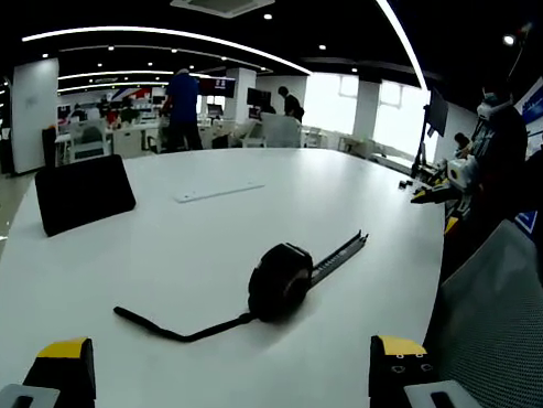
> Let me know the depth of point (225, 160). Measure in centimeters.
104.7 cm.
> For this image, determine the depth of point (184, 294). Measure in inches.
10.9 in.
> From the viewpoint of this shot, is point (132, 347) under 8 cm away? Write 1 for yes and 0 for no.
0
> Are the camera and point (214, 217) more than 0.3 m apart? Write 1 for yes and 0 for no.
1
